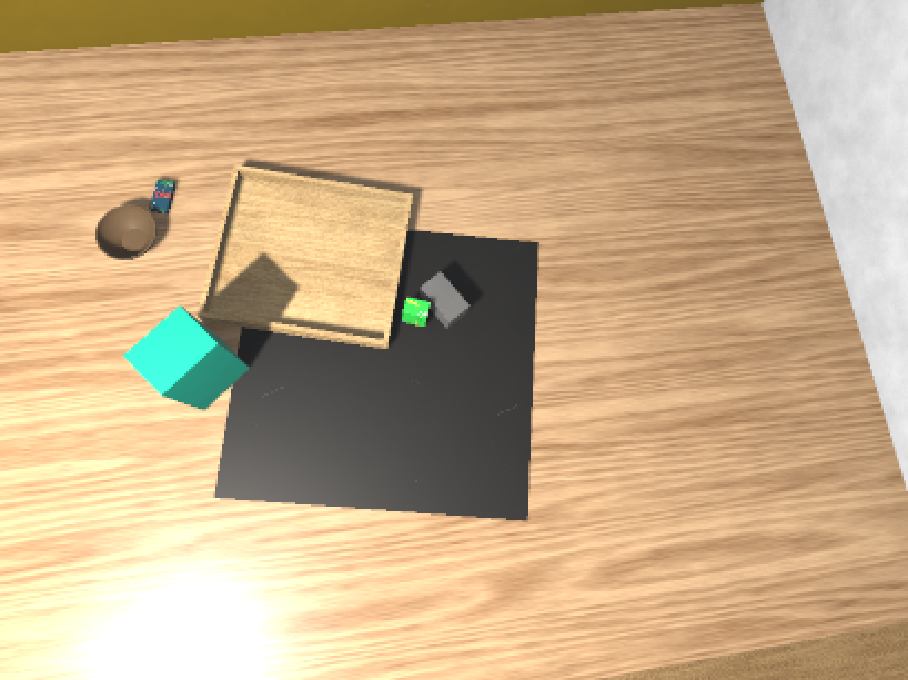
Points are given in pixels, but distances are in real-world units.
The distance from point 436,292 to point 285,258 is 24.7 centimetres.
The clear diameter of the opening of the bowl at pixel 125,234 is 8.4 centimetres.
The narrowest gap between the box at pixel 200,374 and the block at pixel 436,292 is 28.0 centimetres.
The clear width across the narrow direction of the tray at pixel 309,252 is 23.2 centimetres.
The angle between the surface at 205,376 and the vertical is 0 degrees.
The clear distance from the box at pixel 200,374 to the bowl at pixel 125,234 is 16.3 centimetres.
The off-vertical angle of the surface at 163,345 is 90 degrees.
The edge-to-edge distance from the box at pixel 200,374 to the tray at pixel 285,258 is 2.0 centimetres.
